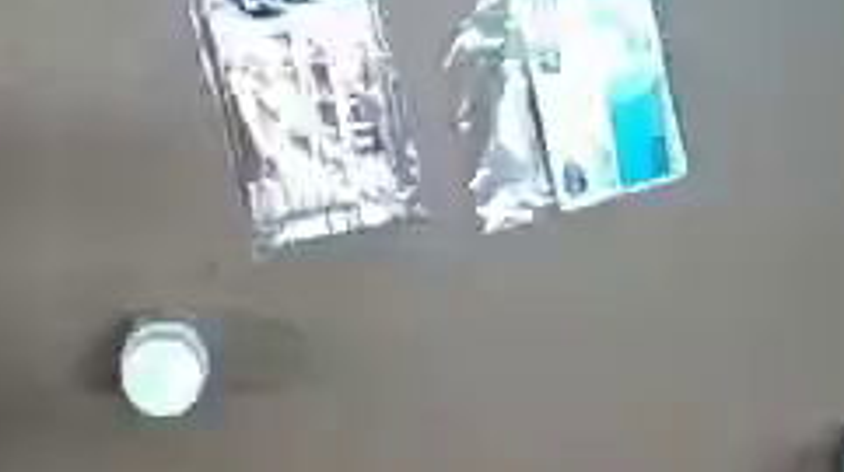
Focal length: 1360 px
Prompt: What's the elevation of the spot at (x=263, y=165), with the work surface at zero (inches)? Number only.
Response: 0.0

